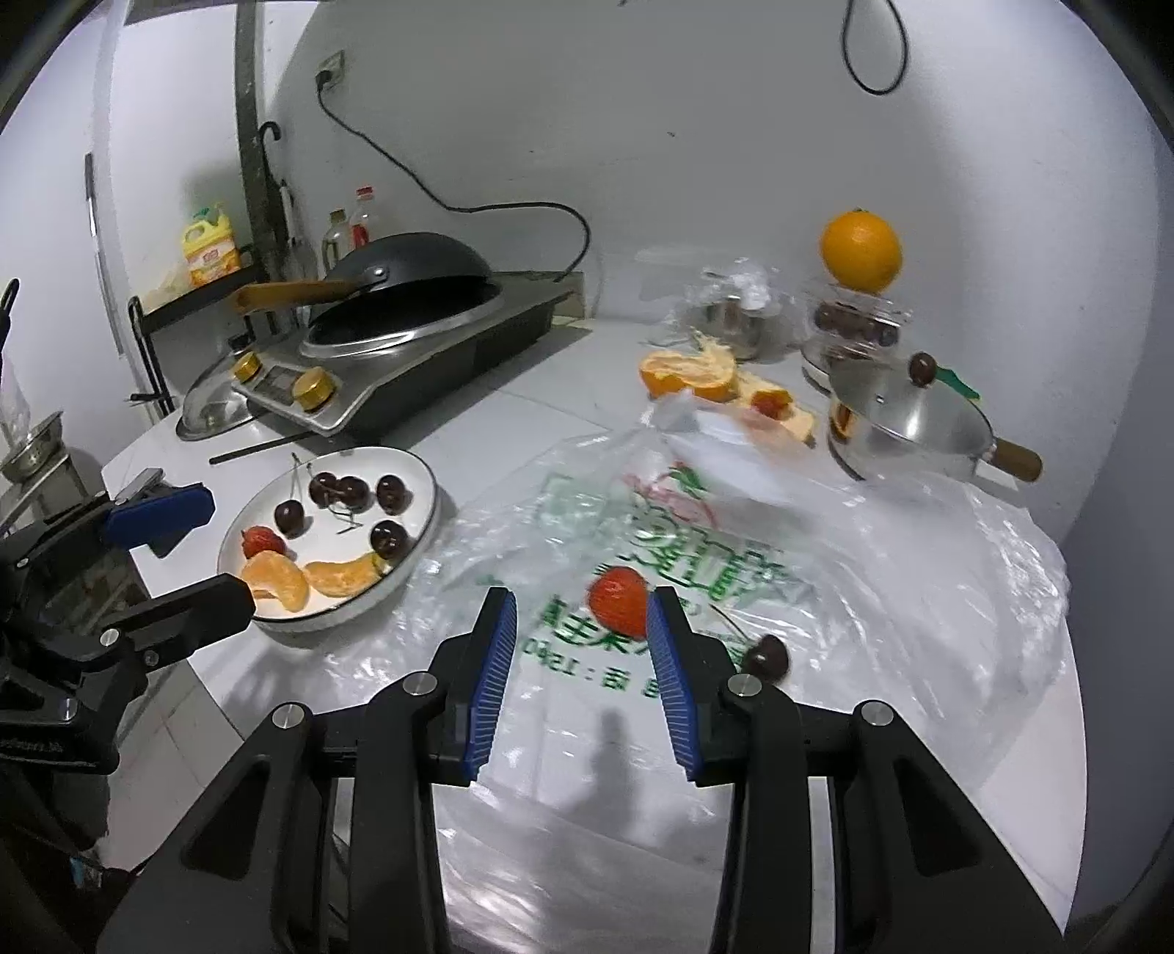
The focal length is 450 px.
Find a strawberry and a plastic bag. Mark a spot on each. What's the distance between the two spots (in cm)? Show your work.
Strawberry: pixel (617, 597), depth: about 23.4 cm
Plastic bag: pixel (919, 594), depth: about 23.2 cm
Gap in the image plane: about 20.7 cm
Depth gap = 23.4 - 23.2 = 0.2 cm
Total distance = sqrt(gap in the image plane^2 + depth gap^2) = sqrt(20.7^2 + 0.2^2) = 20.7 cm
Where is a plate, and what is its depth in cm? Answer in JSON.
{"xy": [320, 541], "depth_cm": 30.2}
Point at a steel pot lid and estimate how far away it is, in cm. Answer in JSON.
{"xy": [931, 415], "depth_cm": 29.6}
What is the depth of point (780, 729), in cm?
6.3
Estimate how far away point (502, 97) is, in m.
0.53
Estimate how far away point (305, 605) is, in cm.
25.2
